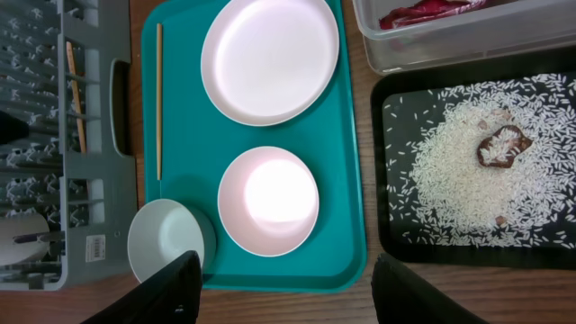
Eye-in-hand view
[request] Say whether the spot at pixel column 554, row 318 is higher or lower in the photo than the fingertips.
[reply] Lower.
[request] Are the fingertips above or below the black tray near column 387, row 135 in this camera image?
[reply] Below.
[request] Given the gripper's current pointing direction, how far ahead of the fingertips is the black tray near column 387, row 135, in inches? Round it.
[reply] 9 in.
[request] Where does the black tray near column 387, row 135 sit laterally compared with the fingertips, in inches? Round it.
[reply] Right: 4 in.
